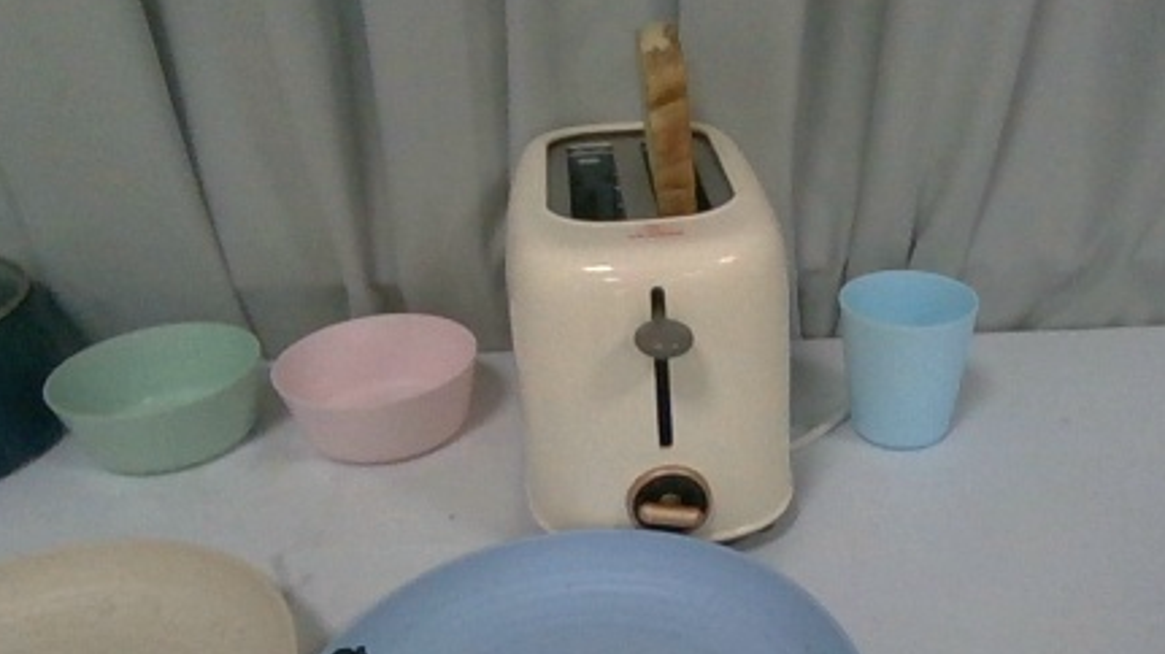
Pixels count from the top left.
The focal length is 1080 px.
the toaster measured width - 125 mm
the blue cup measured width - 64 mm
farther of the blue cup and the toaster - The blue cup
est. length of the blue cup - 105 mm
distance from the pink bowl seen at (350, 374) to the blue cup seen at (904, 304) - 340 mm
